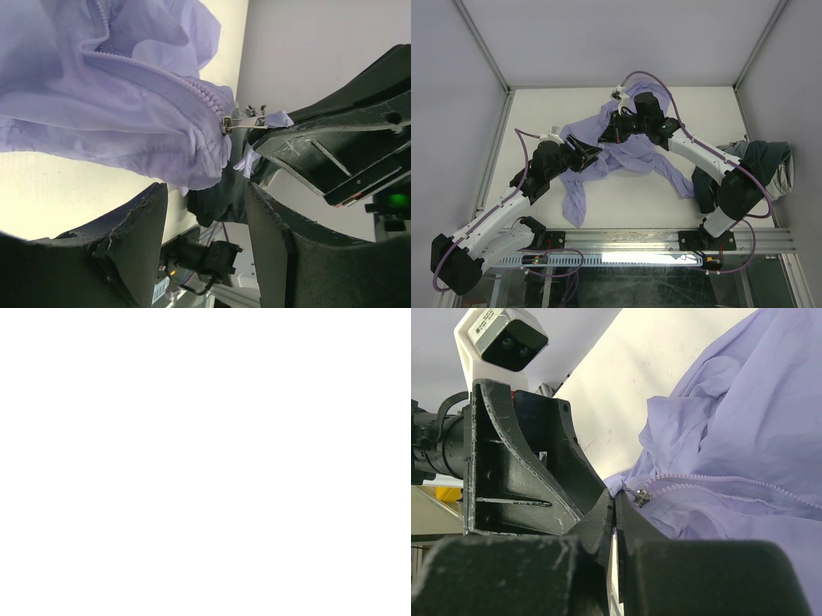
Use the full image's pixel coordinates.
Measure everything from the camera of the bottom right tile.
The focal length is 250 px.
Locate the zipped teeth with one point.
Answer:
(700, 478)

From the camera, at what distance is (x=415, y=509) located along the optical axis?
2.36m

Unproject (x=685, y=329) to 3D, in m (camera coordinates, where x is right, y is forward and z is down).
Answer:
(0.115, 0.417, -0.226)

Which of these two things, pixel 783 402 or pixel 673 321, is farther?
pixel 673 321

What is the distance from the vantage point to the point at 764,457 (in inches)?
9.69

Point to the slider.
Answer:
(642, 497)

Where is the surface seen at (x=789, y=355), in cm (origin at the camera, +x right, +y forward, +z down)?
(17.6, 25.3, -11.1)

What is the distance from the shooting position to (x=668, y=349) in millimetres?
432

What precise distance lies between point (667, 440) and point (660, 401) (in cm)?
5.2

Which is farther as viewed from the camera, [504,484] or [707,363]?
[707,363]

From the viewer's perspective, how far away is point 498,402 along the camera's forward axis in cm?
15.8

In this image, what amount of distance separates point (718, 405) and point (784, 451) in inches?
4.13

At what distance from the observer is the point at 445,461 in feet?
0.66

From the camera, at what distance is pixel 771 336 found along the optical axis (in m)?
0.26

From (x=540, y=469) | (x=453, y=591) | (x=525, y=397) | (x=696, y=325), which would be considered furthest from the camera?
(x=696, y=325)

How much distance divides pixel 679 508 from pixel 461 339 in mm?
201

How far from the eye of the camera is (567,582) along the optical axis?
31 millimetres

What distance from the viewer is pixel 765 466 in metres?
0.25
